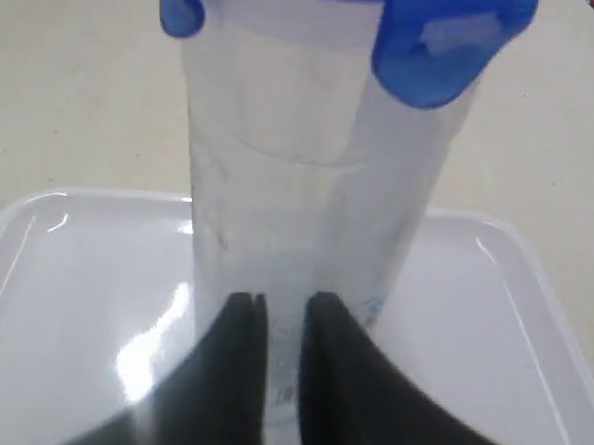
Question: Need to know the nearer one: pixel (505,386) or pixel (559,172).
Answer: Pixel (505,386)

Question: camera to pixel (176,107) distance pls
Report lengths in mm.
Answer: 366 millimetres

Question: How far does pixel (561,5) lie from the point of view of this shot in mm?
Answer: 568 millimetres

Question: What is the distance between the camera and pixel (8,272) in mm?
Answer: 251 millimetres

Question: What is the depth value of pixel (10,214) in mm?
Answer: 271 millimetres

